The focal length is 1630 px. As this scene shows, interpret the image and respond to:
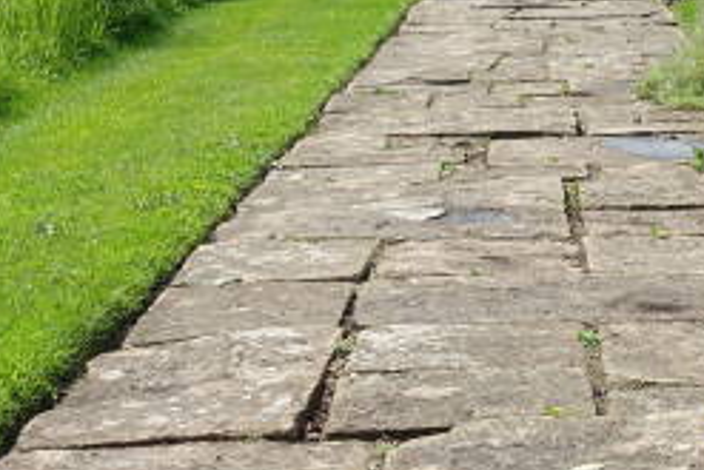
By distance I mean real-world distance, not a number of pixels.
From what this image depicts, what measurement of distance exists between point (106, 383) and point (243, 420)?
410 mm

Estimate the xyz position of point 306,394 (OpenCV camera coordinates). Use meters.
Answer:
(-0.09, 0.32, 3.40)

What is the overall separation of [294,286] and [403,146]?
1.91m

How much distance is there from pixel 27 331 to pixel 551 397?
1236mm

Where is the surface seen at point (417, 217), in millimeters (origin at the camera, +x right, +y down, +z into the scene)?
(198, -52, 4921)

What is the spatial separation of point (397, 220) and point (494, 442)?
6.10 ft

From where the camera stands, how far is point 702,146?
5950 mm

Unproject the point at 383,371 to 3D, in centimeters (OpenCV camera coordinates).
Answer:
(7, 29, 353)

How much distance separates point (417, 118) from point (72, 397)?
336 centimetres

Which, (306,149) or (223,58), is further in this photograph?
(223,58)

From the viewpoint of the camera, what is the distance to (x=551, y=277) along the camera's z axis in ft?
13.8

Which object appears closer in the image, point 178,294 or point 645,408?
point 645,408

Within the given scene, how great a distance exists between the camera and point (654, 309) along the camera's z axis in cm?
389

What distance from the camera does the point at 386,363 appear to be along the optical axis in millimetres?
3586

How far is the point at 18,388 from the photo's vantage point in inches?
136

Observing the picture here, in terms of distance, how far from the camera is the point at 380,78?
7719 mm

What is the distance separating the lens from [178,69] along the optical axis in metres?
8.05

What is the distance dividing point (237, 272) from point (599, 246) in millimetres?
996

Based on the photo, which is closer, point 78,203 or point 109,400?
point 109,400

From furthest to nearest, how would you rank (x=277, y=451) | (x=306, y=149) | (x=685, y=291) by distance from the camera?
1. (x=306, y=149)
2. (x=685, y=291)
3. (x=277, y=451)

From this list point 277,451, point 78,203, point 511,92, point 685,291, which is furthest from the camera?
point 511,92

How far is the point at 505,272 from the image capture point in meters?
4.29

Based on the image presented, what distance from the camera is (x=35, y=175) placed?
18.4 feet
